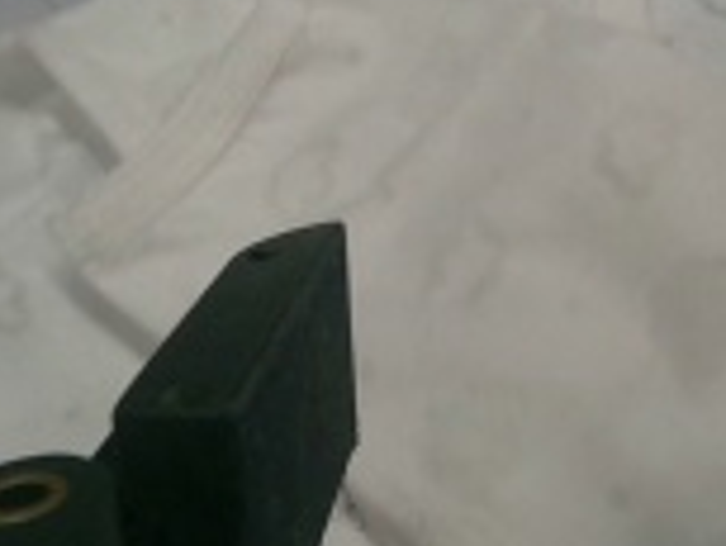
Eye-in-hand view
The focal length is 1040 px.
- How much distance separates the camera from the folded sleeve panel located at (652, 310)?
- 17.0 cm.
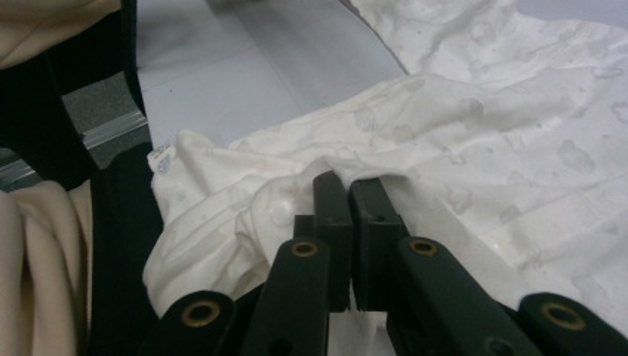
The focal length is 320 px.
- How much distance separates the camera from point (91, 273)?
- 26.2 cm.
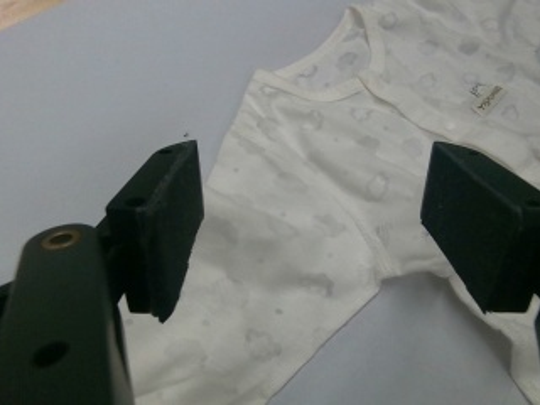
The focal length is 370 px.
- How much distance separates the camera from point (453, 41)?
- 30.1 cm.
